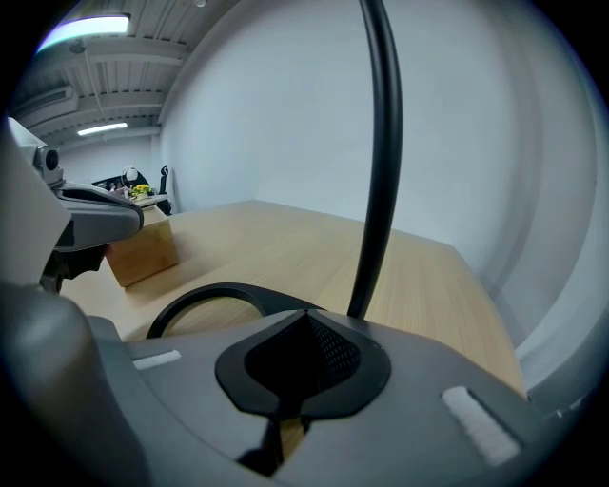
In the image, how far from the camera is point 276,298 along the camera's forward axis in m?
0.157

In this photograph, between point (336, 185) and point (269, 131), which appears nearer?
point (336, 185)

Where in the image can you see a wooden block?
[143,252]

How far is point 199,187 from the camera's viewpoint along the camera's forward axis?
1.297 meters

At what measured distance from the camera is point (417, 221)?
42.5 cm

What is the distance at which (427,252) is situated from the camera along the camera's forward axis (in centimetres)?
32.5

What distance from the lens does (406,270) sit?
251 mm

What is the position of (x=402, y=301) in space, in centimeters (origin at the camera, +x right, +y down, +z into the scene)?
(14.4, 9.1, 18.1)

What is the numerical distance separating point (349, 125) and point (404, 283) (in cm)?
55.2

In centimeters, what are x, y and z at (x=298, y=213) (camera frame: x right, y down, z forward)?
(-2.9, -11.0, 58.1)

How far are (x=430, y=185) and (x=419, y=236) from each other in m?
0.178

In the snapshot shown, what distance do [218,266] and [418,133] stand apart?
0.662m

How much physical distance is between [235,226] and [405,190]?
570 mm

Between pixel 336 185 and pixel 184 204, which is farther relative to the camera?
pixel 184 204

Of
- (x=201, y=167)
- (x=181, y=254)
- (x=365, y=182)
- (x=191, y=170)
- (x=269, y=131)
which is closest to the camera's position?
(x=181, y=254)

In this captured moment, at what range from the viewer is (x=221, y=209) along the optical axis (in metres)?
0.599

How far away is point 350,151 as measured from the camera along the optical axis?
1.550 feet

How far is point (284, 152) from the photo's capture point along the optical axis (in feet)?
2.036
